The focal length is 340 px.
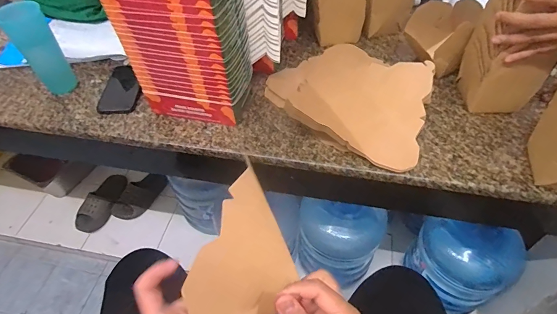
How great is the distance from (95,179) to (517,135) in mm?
1532

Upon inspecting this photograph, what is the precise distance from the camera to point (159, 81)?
602 mm

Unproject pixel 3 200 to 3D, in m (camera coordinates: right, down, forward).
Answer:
(-1.188, 0.188, 1.482)

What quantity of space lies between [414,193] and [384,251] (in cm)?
32.0

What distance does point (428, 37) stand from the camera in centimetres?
71.3

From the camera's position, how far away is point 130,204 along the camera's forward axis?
1459 mm

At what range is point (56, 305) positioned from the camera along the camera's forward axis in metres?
1.285

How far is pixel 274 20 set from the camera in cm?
58.6

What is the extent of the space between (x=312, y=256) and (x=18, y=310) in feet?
3.678

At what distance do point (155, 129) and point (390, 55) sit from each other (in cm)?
53.7

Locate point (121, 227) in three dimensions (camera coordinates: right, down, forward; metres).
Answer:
(-0.645, 0.288, 1.410)

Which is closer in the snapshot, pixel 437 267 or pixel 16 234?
pixel 437 267

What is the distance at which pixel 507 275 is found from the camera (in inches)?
37.44

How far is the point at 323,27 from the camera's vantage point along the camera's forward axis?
2.447 ft

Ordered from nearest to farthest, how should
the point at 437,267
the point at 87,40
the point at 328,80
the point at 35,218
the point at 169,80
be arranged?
the point at 169,80, the point at 328,80, the point at 87,40, the point at 437,267, the point at 35,218

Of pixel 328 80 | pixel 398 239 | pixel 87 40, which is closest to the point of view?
pixel 328 80

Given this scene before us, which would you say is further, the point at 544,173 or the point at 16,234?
the point at 16,234

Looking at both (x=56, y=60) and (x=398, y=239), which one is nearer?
(x=56, y=60)

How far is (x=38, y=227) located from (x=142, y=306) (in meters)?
1.389

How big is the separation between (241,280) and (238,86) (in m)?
0.338

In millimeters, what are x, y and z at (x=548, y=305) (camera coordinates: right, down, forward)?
(652, 359, 829)

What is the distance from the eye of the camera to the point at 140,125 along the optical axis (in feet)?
2.154

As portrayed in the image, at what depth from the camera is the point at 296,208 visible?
3.627ft
